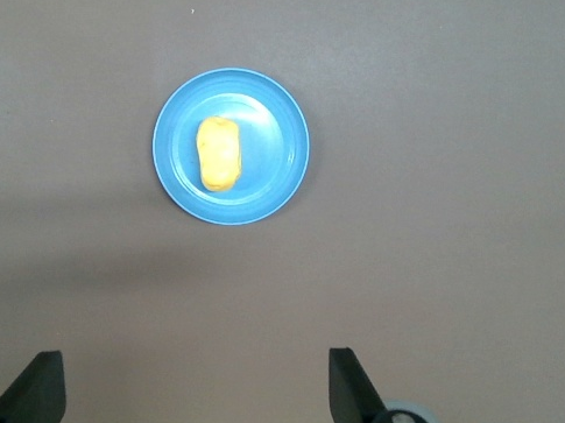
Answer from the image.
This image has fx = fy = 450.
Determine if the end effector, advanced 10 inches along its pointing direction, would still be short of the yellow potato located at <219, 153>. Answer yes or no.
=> Yes
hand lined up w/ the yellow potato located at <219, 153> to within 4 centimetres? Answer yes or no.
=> No
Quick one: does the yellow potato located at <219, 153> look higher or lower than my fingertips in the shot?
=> Higher
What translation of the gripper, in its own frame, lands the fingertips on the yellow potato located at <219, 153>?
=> Right: 0.3 inches / up: 2.5 inches / forward: 15.2 inches
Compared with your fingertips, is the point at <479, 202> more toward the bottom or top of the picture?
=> Top
